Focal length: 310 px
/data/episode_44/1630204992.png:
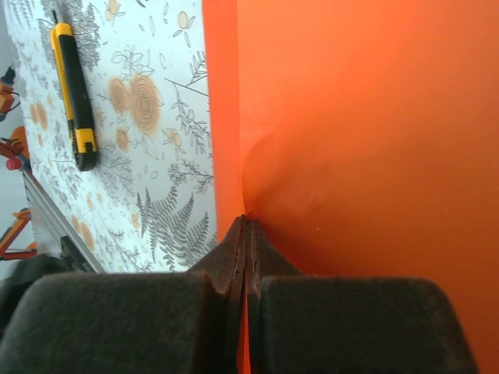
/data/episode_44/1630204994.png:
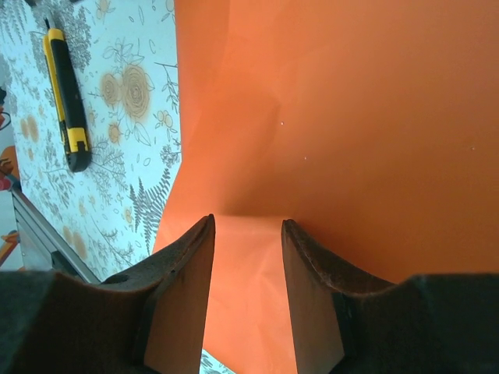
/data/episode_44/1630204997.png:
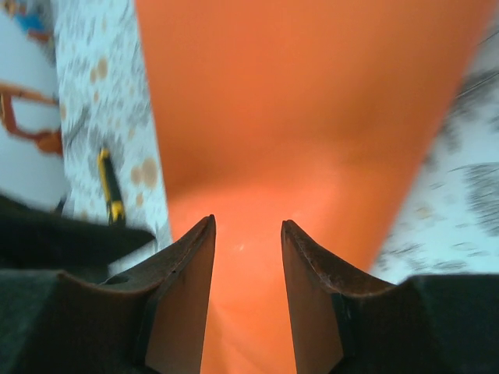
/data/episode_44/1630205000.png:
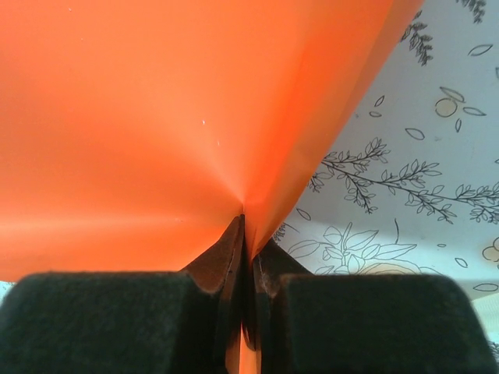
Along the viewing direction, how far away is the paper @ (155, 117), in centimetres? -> About 15.3 centimeters.
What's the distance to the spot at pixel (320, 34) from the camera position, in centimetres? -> It's roughly 12.6 centimeters from the lens.
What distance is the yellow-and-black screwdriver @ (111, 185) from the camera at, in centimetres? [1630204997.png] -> 51.4 centimeters, roughly.
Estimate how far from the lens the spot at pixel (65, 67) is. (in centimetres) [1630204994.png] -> Maybe 30.6 centimeters.
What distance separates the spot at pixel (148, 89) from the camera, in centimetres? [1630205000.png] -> It's roughly 14.9 centimeters from the lens.
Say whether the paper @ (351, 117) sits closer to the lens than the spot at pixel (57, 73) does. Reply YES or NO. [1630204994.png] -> YES
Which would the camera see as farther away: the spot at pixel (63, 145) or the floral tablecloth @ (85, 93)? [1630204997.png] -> The spot at pixel (63, 145) is the more distant one.
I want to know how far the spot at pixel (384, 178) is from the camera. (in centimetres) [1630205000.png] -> About 13.7 centimeters from the camera.
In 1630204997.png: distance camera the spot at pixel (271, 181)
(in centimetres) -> 28.4 centimeters.
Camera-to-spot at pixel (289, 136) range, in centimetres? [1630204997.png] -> Around 26.5 centimeters.
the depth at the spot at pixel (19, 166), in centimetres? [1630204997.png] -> Roughly 68.5 centimeters.
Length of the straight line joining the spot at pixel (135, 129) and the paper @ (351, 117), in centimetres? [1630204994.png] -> My estimate is 19.4 centimeters.
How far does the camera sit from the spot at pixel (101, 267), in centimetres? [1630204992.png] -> Around 41.8 centimeters.
